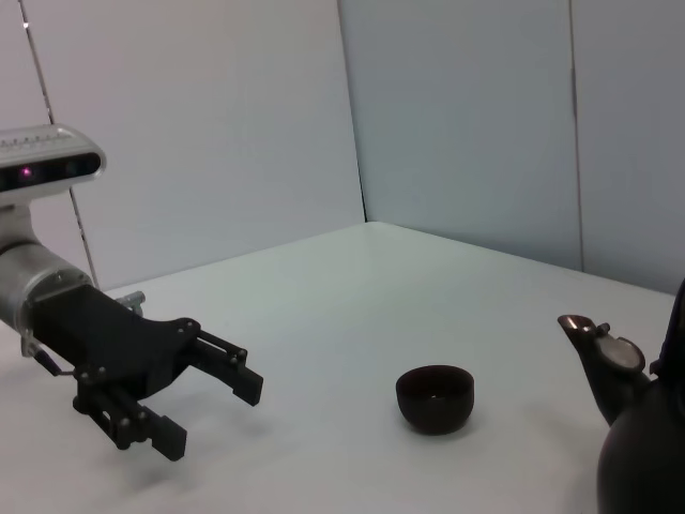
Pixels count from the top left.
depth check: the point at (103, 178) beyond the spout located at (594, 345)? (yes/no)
yes

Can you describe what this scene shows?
A robot arm with a black two-fingered gripper reaches in from the left over a white table. A small dark bowl-shaped cup sits on the table, and part of a dark pot with a spout shows at the right edge. Pale panels stand behind the table.

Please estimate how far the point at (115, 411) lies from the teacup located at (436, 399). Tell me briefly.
Approximately 189 millimetres.

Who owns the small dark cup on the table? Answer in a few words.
Can't tell from the photo.

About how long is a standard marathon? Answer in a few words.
About 42.2 kilometres

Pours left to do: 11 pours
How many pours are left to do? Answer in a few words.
11 pours

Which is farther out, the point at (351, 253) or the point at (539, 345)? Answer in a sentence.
The point at (351, 253) is further.

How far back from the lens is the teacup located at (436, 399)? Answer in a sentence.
Its depth is about 405 millimetres.

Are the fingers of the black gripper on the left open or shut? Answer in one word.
Open

